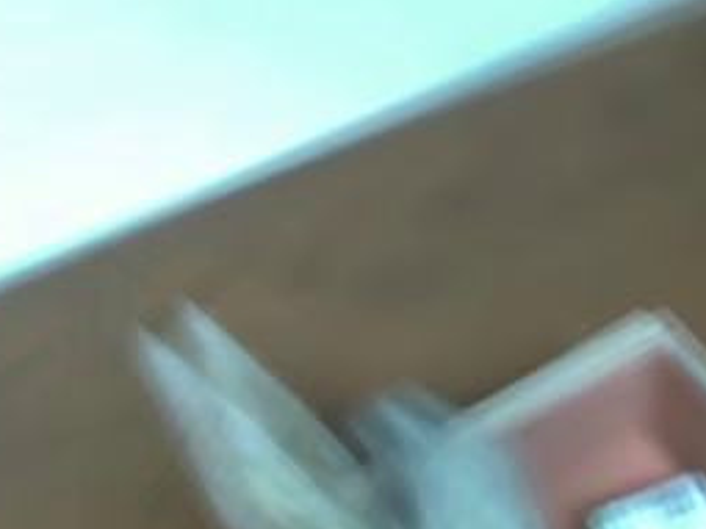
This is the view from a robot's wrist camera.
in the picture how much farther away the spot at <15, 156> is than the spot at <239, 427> about 0.310 m
